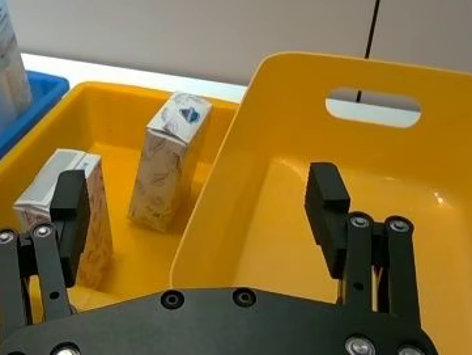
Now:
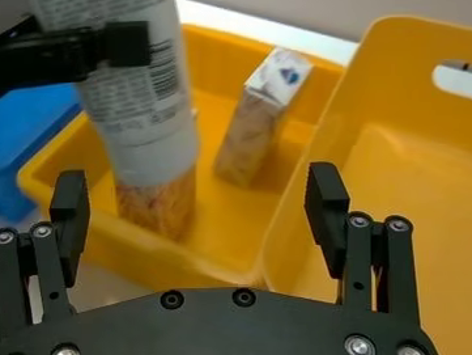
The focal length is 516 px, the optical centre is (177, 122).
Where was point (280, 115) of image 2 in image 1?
[184, 153]
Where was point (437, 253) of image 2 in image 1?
hidden
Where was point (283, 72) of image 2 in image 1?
[183, 112]
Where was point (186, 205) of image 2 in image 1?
[102, 255]
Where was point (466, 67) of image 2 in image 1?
[358, 99]
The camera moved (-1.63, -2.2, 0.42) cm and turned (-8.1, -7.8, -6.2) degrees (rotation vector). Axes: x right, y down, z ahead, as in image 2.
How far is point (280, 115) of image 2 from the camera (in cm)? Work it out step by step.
Same point in image 1: (184, 153)
Lens distortion: small
With the camera's turn undone = (184, 153) rotated by (8.1, 7.8, 6.2) degrees = (255, 84)
Disparity in y = 84 − 115 = -31 px
Pixels from centre = 84 − 122 = -38 px
Depth = (focal length × move down − pixels from centre × move ahead) / disparity = (516 × (-2.2) − (-38) × 0.42) / (-31) = (-1135.2 − (-15.96)) / (-31) = -1119.24 / (-31) = 36.1 cm
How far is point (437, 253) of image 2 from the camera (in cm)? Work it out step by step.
Same point in image 1: hidden, so can't triangulate
Estimated depth ≈ 38.4 cm
